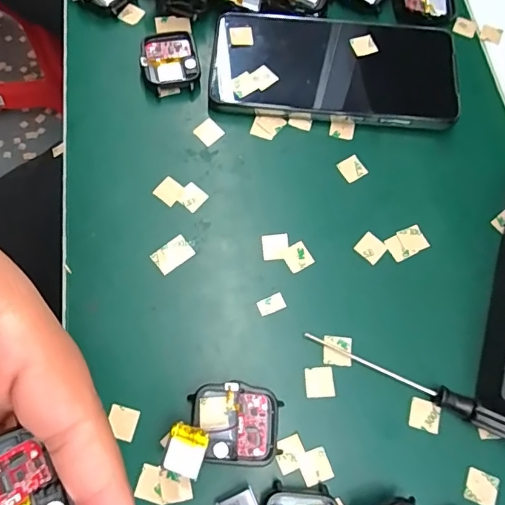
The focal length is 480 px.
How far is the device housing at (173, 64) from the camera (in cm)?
32.5
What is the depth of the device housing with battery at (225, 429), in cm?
24.2
